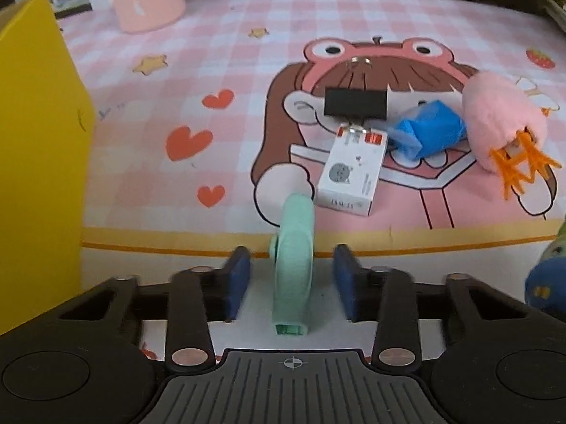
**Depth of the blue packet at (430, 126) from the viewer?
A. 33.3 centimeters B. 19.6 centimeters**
B.

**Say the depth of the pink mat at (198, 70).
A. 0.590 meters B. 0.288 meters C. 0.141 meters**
B.

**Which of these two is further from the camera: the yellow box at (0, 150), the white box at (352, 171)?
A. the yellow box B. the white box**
B.

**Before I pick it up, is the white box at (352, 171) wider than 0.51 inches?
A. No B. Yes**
B.

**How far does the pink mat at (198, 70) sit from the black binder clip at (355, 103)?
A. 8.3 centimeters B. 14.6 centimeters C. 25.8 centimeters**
B.

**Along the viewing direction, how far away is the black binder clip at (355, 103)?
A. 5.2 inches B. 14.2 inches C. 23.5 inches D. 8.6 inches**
D.

